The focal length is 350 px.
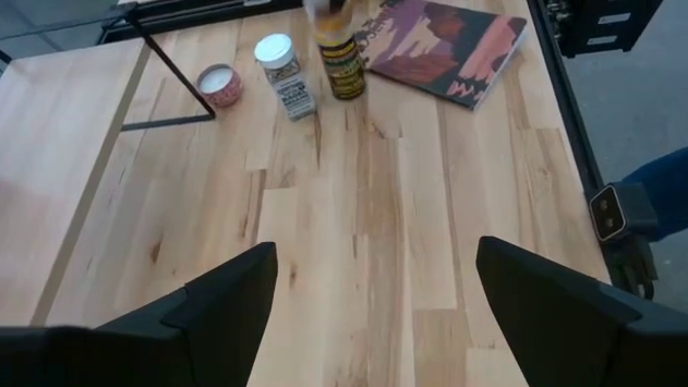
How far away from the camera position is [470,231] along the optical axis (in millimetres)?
372

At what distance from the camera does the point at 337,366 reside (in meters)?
0.339

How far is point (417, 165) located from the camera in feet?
1.385

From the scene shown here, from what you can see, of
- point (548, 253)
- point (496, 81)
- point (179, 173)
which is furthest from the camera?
point (179, 173)

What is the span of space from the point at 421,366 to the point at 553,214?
8.07 inches

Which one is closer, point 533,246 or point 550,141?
point 533,246

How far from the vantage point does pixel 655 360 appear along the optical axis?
2.00 inches

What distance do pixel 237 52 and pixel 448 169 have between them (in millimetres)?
403

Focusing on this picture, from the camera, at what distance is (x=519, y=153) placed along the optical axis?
402mm

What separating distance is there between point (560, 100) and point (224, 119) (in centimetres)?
45.0

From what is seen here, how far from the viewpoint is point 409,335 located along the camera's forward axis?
339mm

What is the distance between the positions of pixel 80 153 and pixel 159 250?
0.506 feet

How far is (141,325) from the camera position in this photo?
0.058m

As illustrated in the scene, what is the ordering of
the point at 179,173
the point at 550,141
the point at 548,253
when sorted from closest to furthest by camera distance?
the point at 548,253, the point at 550,141, the point at 179,173

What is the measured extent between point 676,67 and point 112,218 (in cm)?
153.9

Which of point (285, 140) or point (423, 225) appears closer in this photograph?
point (423, 225)

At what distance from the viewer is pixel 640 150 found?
97.3 centimetres

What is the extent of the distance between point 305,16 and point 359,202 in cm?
36.1

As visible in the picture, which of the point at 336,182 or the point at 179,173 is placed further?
the point at 179,173

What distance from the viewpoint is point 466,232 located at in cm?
37.3

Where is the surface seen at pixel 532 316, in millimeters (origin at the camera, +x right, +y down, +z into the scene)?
(42, 28, 78)

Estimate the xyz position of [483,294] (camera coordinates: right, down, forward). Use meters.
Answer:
(0.136, 0.099, 0.341)

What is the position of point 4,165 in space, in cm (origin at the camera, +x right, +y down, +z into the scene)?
(-34.0, -2.8, 35.3)
